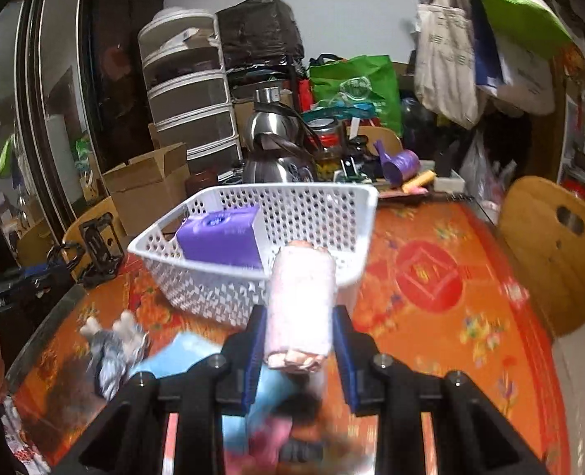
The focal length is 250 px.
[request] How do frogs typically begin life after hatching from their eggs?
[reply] Most frogs begin life as tadpoles that live in water.
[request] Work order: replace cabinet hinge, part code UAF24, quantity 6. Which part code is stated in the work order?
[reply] UAF24
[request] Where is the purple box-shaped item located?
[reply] In the white basket.
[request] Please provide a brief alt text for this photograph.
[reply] A dark two-fingered gripper holds a pale pinkish object above a cluttered orange-brown table.
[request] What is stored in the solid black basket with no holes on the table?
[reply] The basket is white and perforated.
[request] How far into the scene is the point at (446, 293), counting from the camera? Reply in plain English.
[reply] It's roughly 11.8 inches from the lens.
